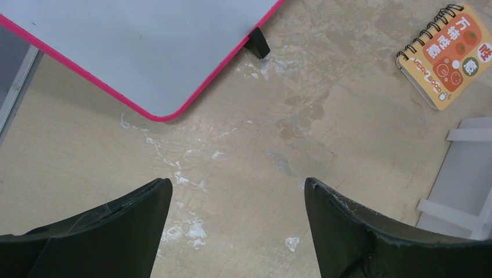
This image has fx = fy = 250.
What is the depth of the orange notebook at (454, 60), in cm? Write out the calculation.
Actual size ≈ 8.2 cm
Edges: (425, 29), (473, 79)
Size in the image = √((473 − 425)² + (79 − 29)²) = 69 px
Distance from the camera = focal length × actual size / size in the image = 250 × 8.2 / 69 = 29.7 cm
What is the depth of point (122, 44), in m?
0.19
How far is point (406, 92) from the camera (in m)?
0.29
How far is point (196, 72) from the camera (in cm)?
24.2
